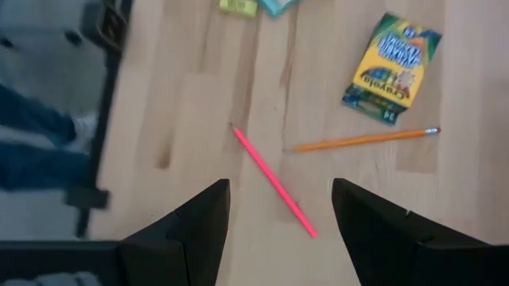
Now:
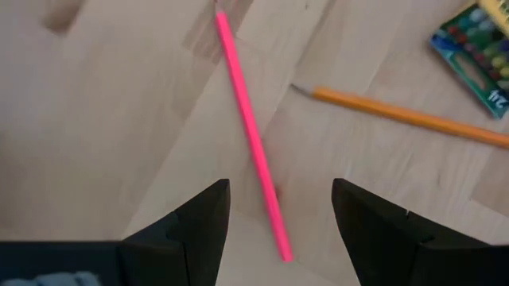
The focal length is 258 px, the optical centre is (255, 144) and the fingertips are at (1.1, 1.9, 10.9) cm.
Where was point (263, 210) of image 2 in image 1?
[293, 215]
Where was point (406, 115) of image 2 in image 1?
[346, 142]
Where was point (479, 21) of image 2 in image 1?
[358, 88]
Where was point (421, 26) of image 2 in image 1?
[335, 94]
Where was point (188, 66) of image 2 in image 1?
[229, 159]
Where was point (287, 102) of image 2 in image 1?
[285, 159]
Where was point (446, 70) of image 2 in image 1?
[357, 110]
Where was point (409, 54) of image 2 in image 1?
[335, 110]
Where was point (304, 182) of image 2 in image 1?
[309, 195]
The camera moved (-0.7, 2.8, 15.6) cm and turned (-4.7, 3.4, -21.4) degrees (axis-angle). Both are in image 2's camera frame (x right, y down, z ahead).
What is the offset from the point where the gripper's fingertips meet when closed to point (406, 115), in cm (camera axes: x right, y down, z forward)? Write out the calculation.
Same point in image 1: (346, 142)
Lens distortion: small
Without the rotation = (346, 142) rotated by (4.7, -3.4, 21.4) degrees = (328, 151)
Disparity in x = 328 - 406 = -78 px
Pixels from centre = 328 - 255 = 73 px
Depth = (focal length * move right - pixels from centre * move ahead) / disparity = (258 * (-0.7) - 73 * 15.6) / (-78) = (-180.6 - 1138.8) / (-78) = -1319.4 / (-78) = 16.9 cm
Right of the camera = (x - centre x) * depth / focal length = (406 - 255) * 16.9 / 258 = 9.9 cm
Down from the camera = (y - centre y) * depth / focal length = (115 - 144) * 16.9 / 258 = -1.9 cm
Offset = (right, down, depth) - fingertips = (9.9, -1.9, 16.9) - (1.1, 1.9, 10.9) = (8.8, -3.8, 6.0) cm
Is that point where the fingertips would close? no
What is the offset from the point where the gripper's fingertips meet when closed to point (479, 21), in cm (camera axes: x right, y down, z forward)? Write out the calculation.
Same point in image 1: (358, 88)
Lens distortion: small
Without the rotation = (358, 88) rotated by (4.7, -3.4, 21.4) degrees = (359, 106)
Disparity in x = 359 - 479 = -120 px
Pixels from centre = 359 - 255 = 104 px
Depth = (focal length * move right - pixels from centre * move ahead) / disparity = (258 * (-0.7) - 104 * 15.6) / (-120) = (-180.6 - 1622.4) / (-120) = -1803 / (-120) = 15.0 cm
Right of the camera ~ 13.2 cm
Down from the camera ~ -7.2 cm
Offset = (right, down, depth) - fingertips = (13.2, -7.2, 15.0) - (1.1, 1.9, 10.9) = (12.1, -9.1, 4.1) cm
Is that point where the fingertips would close? no
